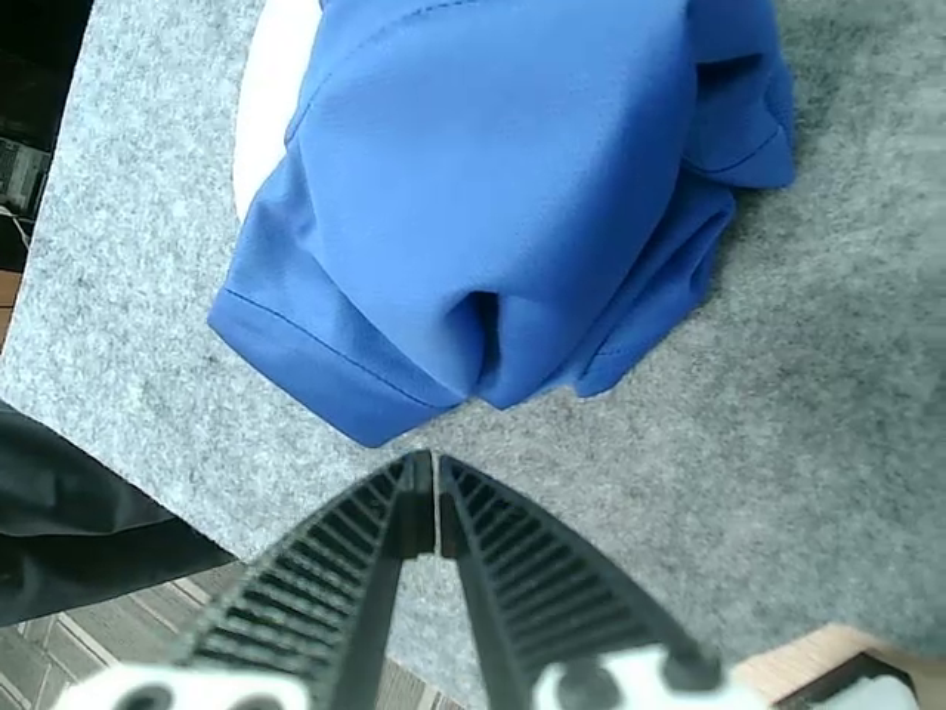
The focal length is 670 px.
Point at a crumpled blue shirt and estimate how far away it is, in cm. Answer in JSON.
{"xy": [503, 194], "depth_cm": 13.9}
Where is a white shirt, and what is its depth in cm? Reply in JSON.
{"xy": [274, 104], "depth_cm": 20.7}
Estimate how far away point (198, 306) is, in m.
0.321
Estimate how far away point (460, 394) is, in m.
0.209
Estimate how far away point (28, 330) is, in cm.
37.7
